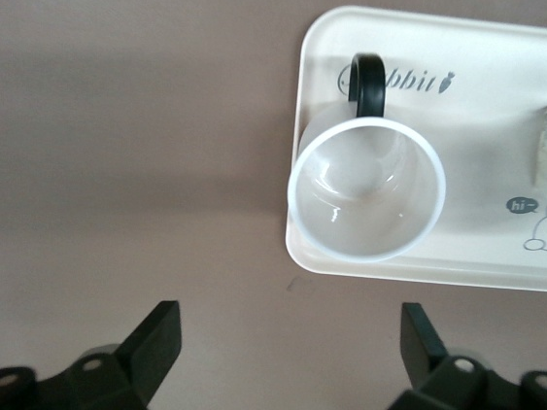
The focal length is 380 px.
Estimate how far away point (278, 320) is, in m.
0.38
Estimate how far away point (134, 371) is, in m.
0.12
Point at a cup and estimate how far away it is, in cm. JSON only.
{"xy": [365, 187], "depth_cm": 31.6}
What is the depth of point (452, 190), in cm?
32.0
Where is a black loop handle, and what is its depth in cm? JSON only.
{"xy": [367, 86], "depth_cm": 21.6}
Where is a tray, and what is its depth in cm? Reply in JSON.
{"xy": [471, 84], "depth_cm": 28.5}
